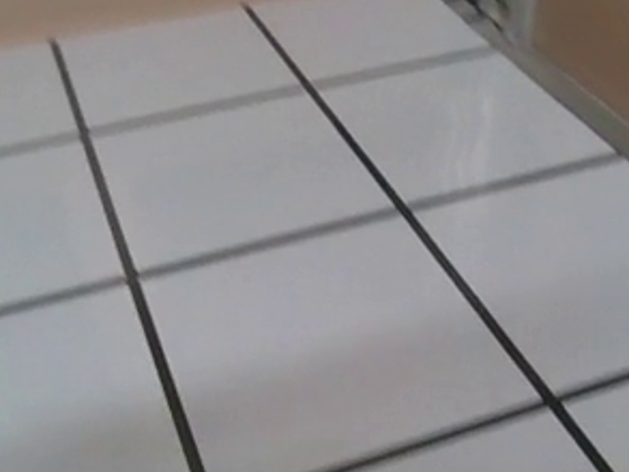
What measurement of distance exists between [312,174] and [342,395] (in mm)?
114

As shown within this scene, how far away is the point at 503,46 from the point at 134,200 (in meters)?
0.200

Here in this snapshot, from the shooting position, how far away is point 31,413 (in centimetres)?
23.9

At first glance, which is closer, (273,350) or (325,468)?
(325,468)

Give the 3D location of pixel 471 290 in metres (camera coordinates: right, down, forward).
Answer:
(0.051, 0.018, 0.275)

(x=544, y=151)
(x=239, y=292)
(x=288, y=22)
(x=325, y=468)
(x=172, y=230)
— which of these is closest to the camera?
(x=325, y=468)

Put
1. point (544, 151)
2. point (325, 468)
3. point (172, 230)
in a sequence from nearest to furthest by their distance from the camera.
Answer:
1. point (325, 468)
2. point (172, 230)
3. point (544, 151)

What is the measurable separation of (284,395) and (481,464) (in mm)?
59

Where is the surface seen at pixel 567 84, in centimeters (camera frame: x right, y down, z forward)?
(11.9, -7.0, 40.7)

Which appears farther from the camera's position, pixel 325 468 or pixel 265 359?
pixel 265 359

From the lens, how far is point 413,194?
12.58 inches

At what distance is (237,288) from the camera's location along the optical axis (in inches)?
11.02

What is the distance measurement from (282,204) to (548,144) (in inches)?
4.40

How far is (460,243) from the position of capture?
0.968 ft

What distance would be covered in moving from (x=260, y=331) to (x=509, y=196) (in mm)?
113

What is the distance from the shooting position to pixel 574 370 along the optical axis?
24.6cm

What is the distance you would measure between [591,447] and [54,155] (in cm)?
23.6

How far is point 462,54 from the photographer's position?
0.408 metres

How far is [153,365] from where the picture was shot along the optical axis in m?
0.253

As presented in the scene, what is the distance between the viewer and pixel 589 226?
30.1 centimetres

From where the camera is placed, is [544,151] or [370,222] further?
[544,151]

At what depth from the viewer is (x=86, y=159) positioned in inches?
13.65

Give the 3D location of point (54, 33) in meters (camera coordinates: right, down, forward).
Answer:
(-0.137, -0.106, 0.459)
